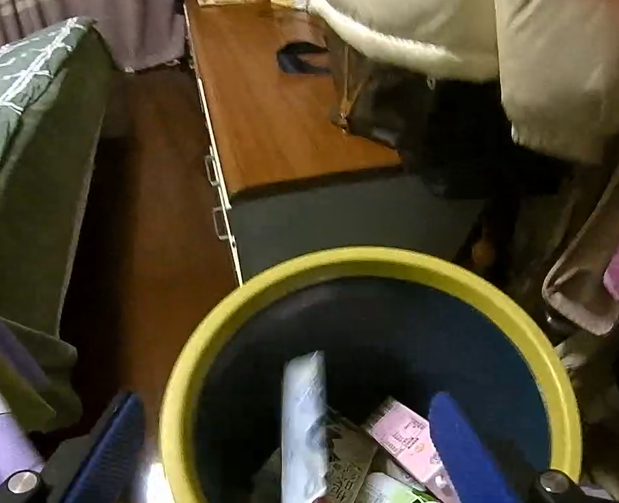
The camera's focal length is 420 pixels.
[request] Find the pink carton and give the pixel.
[reply] x=413, y=439
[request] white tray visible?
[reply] no
[request] The wooden desk at x=272, y=112 or the spot at pixel x=581, y=241, farther from camera? Tell me briefly.
[reply] The wooden desk at x=272, y=112, I'd say.
